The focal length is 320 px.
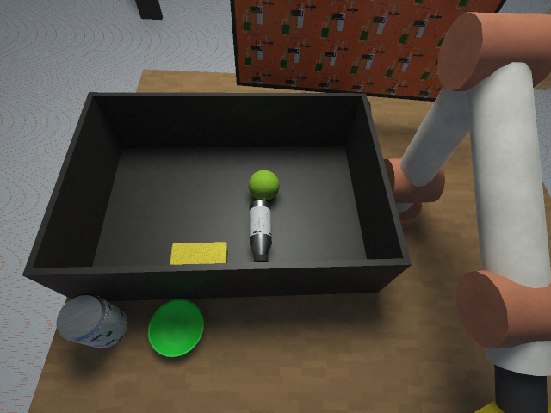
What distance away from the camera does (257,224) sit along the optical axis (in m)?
0.67

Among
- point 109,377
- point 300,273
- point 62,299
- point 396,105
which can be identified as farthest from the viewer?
point 62,299

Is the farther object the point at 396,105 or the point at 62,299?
the point at 62,299

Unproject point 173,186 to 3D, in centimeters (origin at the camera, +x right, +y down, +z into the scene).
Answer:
(-24.5, -4.9, 76.5)

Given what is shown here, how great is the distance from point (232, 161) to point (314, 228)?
0.894ft

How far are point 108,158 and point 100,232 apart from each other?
0.17m

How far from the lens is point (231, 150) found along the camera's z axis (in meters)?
0.83

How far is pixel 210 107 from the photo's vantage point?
714 mm

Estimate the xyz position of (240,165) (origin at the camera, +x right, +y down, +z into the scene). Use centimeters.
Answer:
(-8.8, -10.3, 80.3)

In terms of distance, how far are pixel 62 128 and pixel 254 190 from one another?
177.0cm

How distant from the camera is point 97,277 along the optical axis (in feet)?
1.64

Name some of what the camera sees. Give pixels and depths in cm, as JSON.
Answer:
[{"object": "bowl", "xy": [176, 328], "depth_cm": 60.5}, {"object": "can", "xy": [91, 321], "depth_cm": 50.6}, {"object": "bottle", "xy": [260, 230], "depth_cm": 66.3}, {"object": "monitor", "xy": [346, 44], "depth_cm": 70.8}]

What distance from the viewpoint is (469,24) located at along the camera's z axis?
397mm

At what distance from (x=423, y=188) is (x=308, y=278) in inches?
11.61

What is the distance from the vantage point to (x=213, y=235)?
70.5 centimetres

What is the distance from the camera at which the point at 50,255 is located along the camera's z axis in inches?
20.73

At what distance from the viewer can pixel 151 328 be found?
58.8 centimetres

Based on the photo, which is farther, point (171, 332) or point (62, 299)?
point (62, 299)
